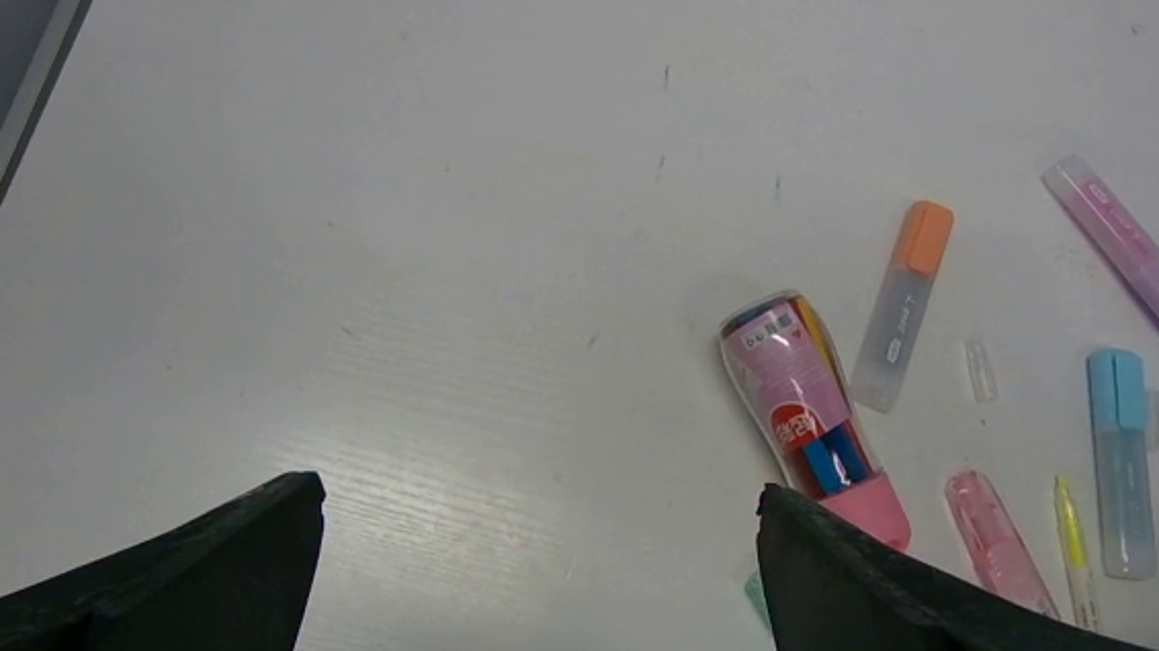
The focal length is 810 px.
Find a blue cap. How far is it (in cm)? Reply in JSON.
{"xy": [1114, 371], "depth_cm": 40.9}
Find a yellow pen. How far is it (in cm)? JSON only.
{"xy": [1069, 525], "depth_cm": 40.2}
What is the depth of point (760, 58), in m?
0.444
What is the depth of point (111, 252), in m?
0.376
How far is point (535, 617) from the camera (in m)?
0.361
